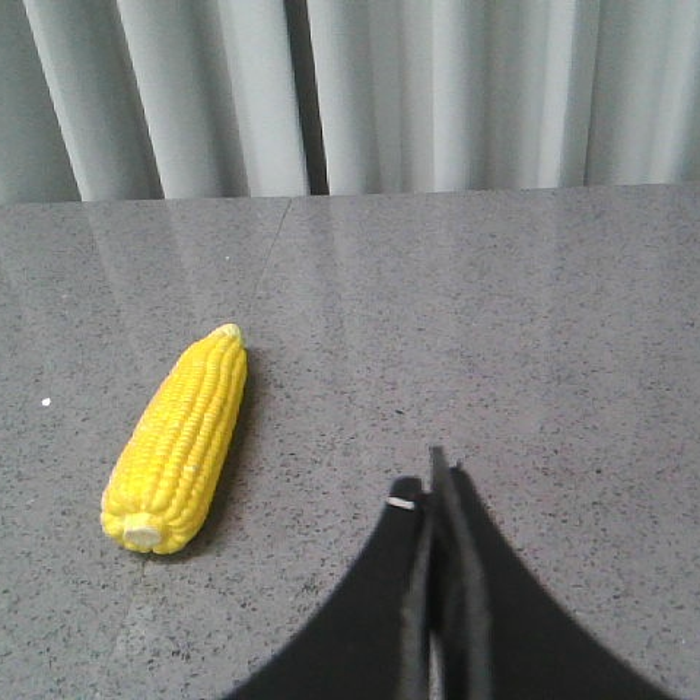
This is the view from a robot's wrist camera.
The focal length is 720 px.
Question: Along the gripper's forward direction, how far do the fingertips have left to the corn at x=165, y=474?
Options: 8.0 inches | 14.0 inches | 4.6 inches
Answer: 8.0 inches

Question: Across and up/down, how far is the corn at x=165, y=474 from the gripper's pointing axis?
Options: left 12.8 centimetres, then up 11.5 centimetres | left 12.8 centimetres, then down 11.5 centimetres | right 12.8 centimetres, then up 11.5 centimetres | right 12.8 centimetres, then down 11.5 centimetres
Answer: left 12.8 centimetres, then down 11.5 centimetres

